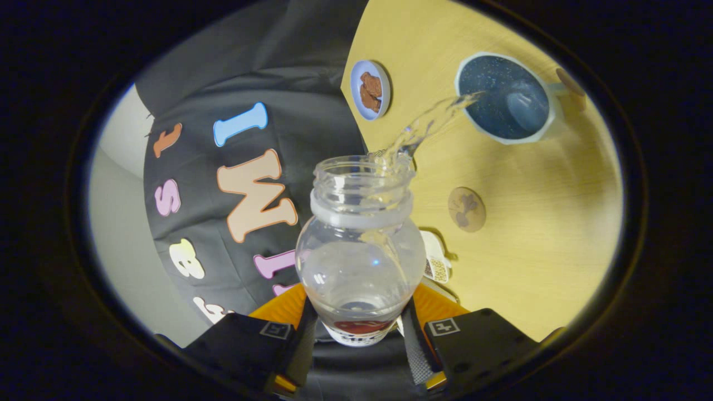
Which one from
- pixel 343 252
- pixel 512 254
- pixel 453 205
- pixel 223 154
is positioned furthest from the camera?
pixel 223 154

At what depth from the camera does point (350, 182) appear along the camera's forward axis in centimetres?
6.5

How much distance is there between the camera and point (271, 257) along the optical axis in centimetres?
61.6

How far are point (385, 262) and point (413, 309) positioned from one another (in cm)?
4.8

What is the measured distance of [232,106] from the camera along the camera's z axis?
553mm

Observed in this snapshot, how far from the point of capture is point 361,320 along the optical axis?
7.8 centimetres

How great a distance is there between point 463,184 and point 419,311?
222 mm

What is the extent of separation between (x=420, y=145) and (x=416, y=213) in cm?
18.5

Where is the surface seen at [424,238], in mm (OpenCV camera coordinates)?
(136, 78, 377)

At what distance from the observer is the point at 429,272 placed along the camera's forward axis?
0.398m

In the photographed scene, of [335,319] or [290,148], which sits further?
[290,148]

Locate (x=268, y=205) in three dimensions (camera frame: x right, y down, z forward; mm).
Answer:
(-348, -10, 612)

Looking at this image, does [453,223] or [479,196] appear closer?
[479,196]

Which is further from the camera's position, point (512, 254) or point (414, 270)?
point (512, 254)

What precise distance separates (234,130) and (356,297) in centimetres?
85.5

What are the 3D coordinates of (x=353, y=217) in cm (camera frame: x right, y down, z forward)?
(-0.3, 0.4, 6.6)

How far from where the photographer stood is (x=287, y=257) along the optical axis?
0.629 m

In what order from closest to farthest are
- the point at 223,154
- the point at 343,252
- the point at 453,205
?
the point at 343,252, the point at 453,205, the point at 223,154

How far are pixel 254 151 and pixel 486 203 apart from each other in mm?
748

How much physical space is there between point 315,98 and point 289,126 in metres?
0.187

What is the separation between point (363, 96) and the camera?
0.386 meters

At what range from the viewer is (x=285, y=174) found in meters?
0.624

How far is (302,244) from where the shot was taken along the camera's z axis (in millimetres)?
81
